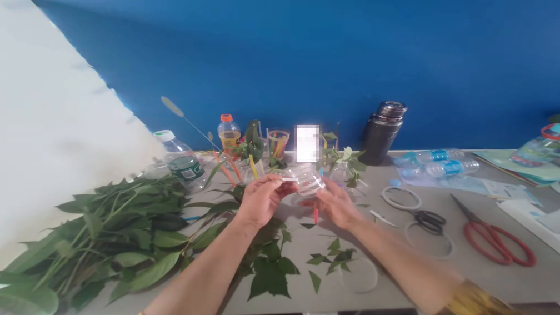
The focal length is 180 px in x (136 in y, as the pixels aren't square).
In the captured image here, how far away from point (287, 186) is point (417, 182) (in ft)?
1.341

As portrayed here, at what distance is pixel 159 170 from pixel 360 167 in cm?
59.3

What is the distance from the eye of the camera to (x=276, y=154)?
1.921 ft

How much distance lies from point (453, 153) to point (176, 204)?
828 millimetres

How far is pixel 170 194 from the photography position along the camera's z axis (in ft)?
1.588

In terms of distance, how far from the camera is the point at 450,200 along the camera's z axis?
0.423 metres

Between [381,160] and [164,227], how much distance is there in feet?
2.030

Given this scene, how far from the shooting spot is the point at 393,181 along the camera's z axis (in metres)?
0.483

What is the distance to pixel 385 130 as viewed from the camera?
0.450m

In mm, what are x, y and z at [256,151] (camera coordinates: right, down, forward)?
(-56, -20, 445)

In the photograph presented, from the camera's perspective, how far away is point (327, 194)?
0.323m

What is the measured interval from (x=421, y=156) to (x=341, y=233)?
443 mm

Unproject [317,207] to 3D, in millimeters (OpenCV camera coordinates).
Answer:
(87, 150, 404)

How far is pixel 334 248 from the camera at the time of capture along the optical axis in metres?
0.359

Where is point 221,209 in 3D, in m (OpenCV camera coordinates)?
(-0.136, 0.161, 0.451)

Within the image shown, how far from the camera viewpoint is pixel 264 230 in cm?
40.3

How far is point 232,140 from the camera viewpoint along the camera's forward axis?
56.3 centimetres

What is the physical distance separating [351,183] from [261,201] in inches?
8.50
